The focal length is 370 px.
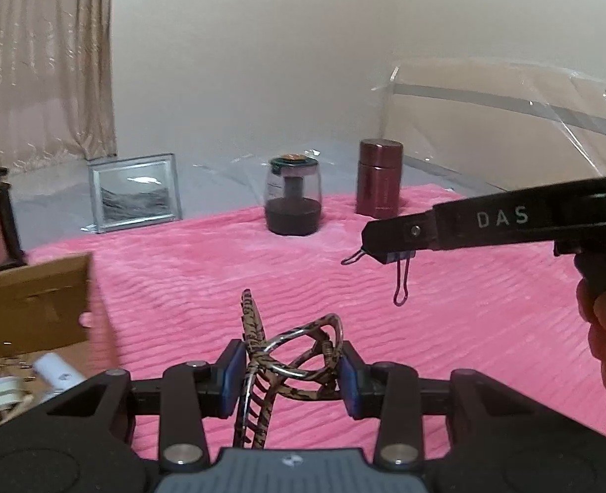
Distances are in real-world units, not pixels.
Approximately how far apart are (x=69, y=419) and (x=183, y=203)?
3.132 feet

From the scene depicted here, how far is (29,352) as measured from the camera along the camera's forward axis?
1.291ft

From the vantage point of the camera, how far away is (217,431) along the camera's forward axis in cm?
32.2

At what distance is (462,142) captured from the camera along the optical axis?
1.334 metres

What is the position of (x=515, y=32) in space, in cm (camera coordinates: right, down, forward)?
(80.2, -80.7, 105.3)

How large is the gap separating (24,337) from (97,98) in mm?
1717

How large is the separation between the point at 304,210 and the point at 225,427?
0.512m

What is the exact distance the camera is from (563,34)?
88.1 cm

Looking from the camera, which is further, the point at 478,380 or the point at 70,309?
the point at 70,309

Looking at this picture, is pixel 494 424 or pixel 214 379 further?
pixel 214 379

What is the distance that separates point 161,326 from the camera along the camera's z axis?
47.2cm

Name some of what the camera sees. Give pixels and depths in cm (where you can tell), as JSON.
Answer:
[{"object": "pink blanket", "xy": [475, 321], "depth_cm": 50.1}, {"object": "open cardboard box", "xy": [4, 321], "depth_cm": 36.2}, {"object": "binder clip", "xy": [401, 261]}]

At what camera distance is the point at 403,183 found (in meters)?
1.190

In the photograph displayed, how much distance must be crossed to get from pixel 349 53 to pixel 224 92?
611mm

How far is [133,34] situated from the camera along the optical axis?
1.098 meters

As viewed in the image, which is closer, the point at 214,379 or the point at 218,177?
the point at 214,379

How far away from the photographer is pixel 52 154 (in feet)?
5.514

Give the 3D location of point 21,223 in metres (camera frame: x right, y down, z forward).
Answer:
(-0.810, -0.074, 0.841)
